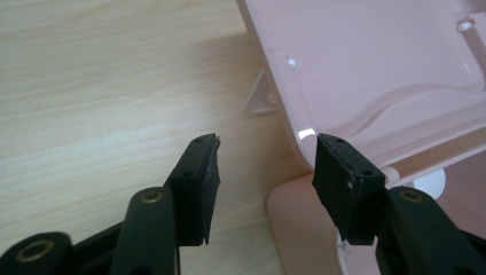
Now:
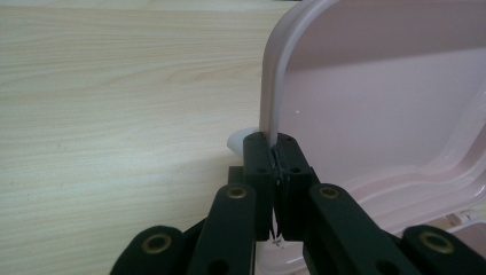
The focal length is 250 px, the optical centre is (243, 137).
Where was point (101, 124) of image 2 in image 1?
[79, 70]
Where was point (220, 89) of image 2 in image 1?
[218, 16]
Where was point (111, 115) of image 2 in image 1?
[89, 58]
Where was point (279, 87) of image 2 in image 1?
moved
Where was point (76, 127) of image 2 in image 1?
[47, 78]
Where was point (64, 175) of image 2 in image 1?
[45, 138]
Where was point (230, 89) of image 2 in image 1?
[230, 15]
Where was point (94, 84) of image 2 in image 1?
[59, 20]
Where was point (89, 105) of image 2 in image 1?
[59, 49]
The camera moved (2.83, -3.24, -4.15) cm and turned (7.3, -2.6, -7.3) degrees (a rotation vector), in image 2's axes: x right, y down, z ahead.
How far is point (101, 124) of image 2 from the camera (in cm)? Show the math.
Match in image 1: (79, 70)
Lens distortion: small
Corrected for the turn = (79, 70) rotated by (-7.3, 2.6, 7.3) degrees = (106, 86)
Parallax in y = 86 - 124 = -38 px
Pixels from centre = 86 - 137 = -51 px
Depth = (focal length * move down - pixels from centre * move ahead) / parallax = (250 * (-3.24) - (-51) * (-4.15)) / (-38) = (-810 - 211.65) / (-38) = -1021.65 / (-38) = 26.9 cm
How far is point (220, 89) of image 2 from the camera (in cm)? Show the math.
Match in image 1: (218, 16)
Lens distortion: small
Corrected for the turn = (218, 16) rotated by (-7.3, 2.6, 7.3) degrees = (243, 52)
Parallax in y = 52 - 89 = -37 px
Pixels from centre = 52 - 137 = -85 px
Depth = (focal length * move down - pixels from centre * move ahead) / parallax = (250 * (-3.24) - (-85) * (-4.15)) / (-37) = (-810 - 352.75) / (-37) = -1162.75 / (-37) = 31.4 cm
